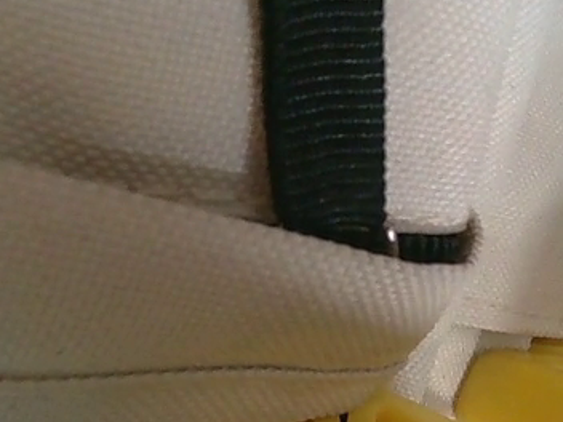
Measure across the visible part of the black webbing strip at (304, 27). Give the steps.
Physical span ≈ 1.3 cm
Endpoints: (261, 30), (382, 24)
Span in the image = √((382 - 261)² + (30 - 24)²) = 121 px
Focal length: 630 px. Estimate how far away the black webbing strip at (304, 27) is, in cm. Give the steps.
Depth = focal length × physical span / span in the image = 630 × 1.3 / 121 = 6.8 cm
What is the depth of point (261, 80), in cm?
6.7
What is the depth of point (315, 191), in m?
0.071
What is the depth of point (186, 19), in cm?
6.1
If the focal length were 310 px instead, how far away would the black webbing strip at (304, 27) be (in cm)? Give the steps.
Depth = focal length × physical span / span in the image = 310 × 1.3 / 121 = 3.3 cm
